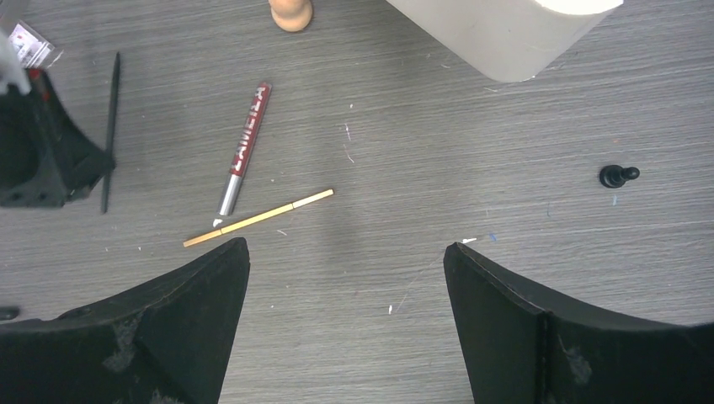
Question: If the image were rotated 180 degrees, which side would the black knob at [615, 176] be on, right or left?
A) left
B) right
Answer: A

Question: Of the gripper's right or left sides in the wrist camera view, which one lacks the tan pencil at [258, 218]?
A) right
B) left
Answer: A

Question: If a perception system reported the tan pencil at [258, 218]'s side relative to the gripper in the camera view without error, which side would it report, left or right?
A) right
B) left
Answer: B

